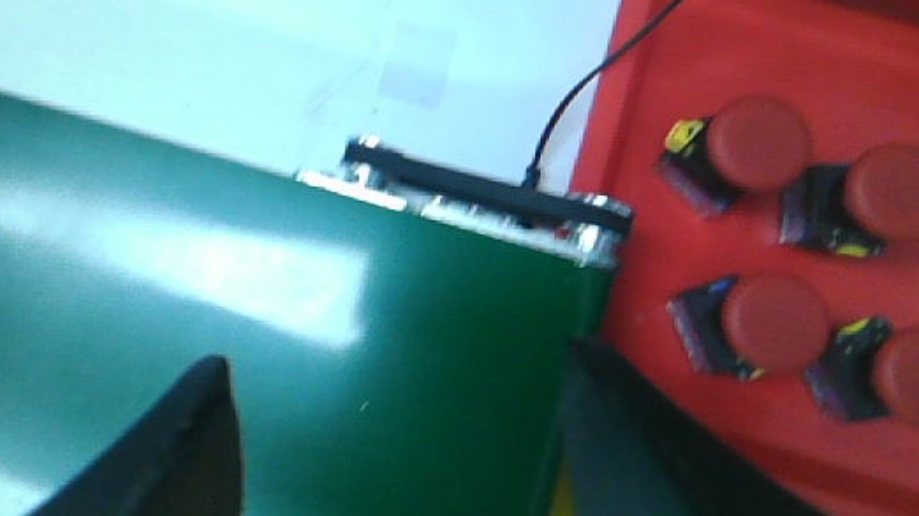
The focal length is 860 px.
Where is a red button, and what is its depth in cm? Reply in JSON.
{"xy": [775, 317], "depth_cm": 31.7}
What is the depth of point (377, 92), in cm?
40.8
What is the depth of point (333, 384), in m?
0.32
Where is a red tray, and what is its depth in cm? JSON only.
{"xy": [826, 32], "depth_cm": 41.1}
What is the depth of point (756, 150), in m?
0.33
